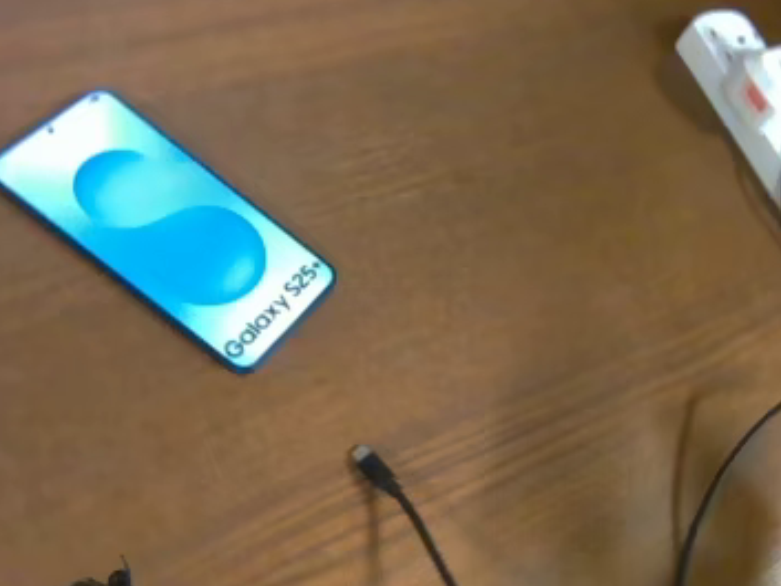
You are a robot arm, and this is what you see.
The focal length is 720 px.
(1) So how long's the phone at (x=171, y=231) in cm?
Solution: 16
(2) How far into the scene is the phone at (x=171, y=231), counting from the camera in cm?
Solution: 36
